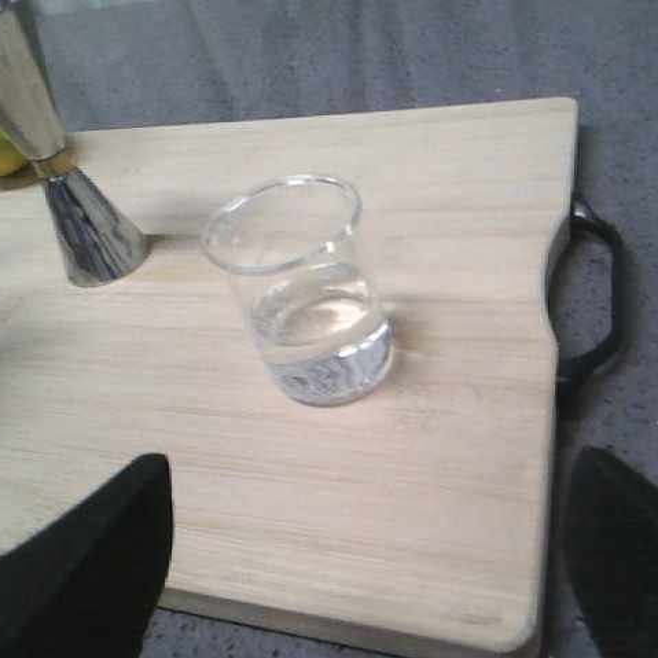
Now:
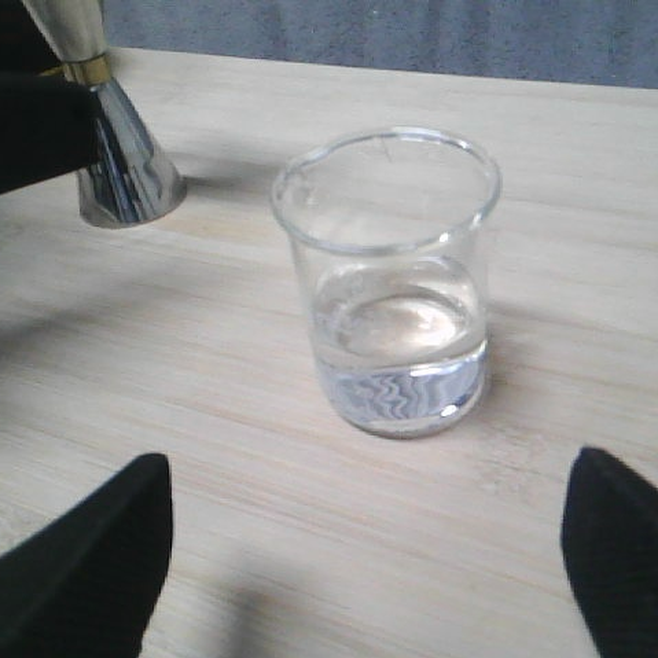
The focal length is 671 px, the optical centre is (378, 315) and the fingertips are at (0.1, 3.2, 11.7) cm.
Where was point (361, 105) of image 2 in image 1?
[287, 150]
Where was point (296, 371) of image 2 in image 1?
[253, 371]
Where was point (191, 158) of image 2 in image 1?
[151, 218]
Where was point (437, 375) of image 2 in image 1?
[355, 354]
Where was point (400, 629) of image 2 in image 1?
[341, 529]
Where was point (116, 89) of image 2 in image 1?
[79, 175]
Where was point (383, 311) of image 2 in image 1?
[310, 313]
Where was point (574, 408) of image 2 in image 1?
[460, 362]
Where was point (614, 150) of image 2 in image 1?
[489, 157]
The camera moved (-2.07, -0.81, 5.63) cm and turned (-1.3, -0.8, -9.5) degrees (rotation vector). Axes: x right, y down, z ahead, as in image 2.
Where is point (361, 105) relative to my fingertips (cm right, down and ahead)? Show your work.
Match in image 1: (287, 150)
Lens distortion: small
Without the rotation = (287, 150) rotated by (1.3, 0.8, 9.5) degrees = (326, 122)
Shift in x = 326 - 361 = -35 px
Pixels from centre = 326 - 378 = -52 px
Depth = (focal length * move right - pixels from centre * move ahead) / shift = (671 * (-2.07) - (-52) * 5.63) / (-35) = (-1388.97 - (-292.76)) / (-35) = -1096.21 / (-35) = 31.3 cm
Right of the camera = (x - centre x) * depth / focal length = (361 - 378) * 31.3 / 671 = -0.8 cm
Down from the camera = (y - centre y) * depth / focal length = (105 - 315) * 31.3 / 671 = -9.8 cm
From the fingertips = (right, down, depth) - fingertips = (-0.8, -9.8, 31.3) - (0.1, 3.2, 11.7) = (-0.9, -13.0, 19.6) cm
Is that point where the fingertips would close? no
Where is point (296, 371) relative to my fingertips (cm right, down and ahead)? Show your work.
Match in image 1: (253, 371)
Lens distortion: small
Without the rotation = (253, 371) rotated by (1.3, 0.8, 9.5) degrees = (257, 335)
Shift in x = 257 - 296 = -39 px
Pixels from centre = 257 - 378 = -121 px
Depth = (focal length * move right - pixels from centre * move ahead) / shift = (671 * (-2.07) - (-121) * 5.63) / (-39) = (-1388.97 - (-681.23)) / (-39) = -707.74 / (-39) = 18.1 cm
Right of the camera = (x - centre x) * depth / focal length = (296 - 378) * 18.1 / 671 = -2.2 cm
Down from the camera = (y - centre y) * depth / focal length = (371 - 315) * 18.1 / 671 = 1.5 cm
From the fingertips = (right, down, depth) - fingertips = (-2.2, 1.5, 18.1) - (0.1, 3.2, 11.7) = (-2.3, -1.7, 6.4) cm
Is that point where the fingertips would close? no
